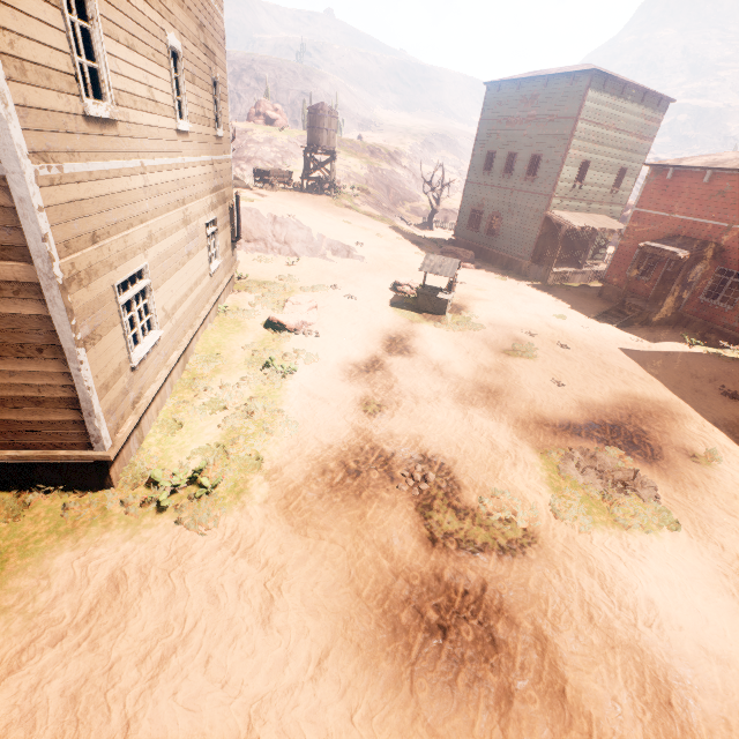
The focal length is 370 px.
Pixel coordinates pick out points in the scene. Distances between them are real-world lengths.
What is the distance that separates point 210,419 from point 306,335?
5145 millimetres

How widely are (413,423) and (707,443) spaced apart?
317 inches

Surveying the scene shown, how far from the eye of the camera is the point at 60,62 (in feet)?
14.8

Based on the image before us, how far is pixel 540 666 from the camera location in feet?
16.3

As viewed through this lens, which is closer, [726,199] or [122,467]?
[122,467]

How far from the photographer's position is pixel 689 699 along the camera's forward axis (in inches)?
191

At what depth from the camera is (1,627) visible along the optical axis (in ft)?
15.1

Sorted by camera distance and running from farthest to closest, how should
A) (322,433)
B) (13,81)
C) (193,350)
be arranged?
(193,350), (322,433), (13,81)

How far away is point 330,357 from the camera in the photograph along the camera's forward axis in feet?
38.6

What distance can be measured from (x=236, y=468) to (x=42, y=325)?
3.91 m

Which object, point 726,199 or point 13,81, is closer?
point 13,81

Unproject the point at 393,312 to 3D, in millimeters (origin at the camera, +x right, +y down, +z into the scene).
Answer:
(1024, -2474, 15992)

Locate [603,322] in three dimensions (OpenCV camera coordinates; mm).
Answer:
(11391, -2278, 18000)

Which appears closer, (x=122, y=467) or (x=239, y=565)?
(x=239, y=565)

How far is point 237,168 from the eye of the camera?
39.6m

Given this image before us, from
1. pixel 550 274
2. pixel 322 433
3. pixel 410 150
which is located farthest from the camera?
pixel 410 150

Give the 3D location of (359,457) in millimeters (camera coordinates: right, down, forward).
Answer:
(-212, 1907, 7977)

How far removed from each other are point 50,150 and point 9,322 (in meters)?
2.20

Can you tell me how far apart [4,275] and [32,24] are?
109 inches

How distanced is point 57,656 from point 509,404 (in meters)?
10.1

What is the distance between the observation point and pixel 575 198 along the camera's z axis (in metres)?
23.6

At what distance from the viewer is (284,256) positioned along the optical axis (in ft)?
68.7

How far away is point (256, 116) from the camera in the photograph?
159ft
